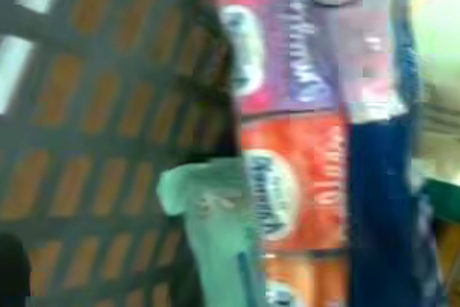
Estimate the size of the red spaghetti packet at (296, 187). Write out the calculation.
Physical size ≈ 5.0 cm
Opposite edges: (292, 118), (300, 250)
Apparent size = √((300 − 292)² + (250 − 118)²) = 132 px
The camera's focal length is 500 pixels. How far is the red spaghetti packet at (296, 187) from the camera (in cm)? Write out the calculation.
Depth = focal length × physical size ÷ apparent size = 500 × 5.0 ÷ 132 = 18.9 cm
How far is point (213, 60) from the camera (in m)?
0.267
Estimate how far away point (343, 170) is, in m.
0.179
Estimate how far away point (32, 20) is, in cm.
16.3
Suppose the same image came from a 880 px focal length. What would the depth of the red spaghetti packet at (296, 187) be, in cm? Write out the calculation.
Depth = focal length × physical size ÷ apparent size = 880 × 5.0 ÷ 132 = 33.3 cm
